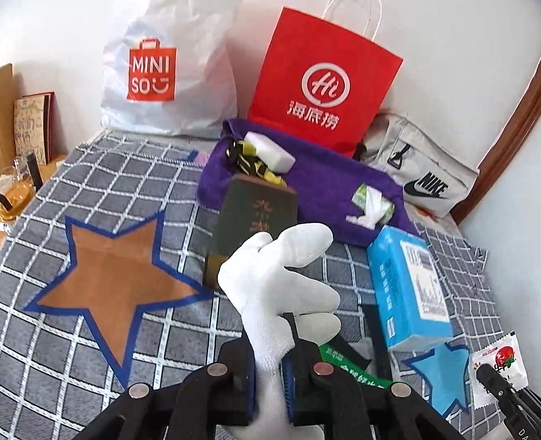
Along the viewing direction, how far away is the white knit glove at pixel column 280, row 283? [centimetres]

Approximately 11.2 centimetres

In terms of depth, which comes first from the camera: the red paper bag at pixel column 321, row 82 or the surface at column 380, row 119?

The red paper bag at pixel column 321, row 82

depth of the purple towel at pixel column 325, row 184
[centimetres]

Approximately 44.6 centimetres

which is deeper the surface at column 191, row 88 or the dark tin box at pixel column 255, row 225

The surface at column 191, row 88

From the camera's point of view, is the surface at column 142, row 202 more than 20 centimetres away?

Yes

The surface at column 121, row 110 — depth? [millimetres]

Approximately 359 millimetres

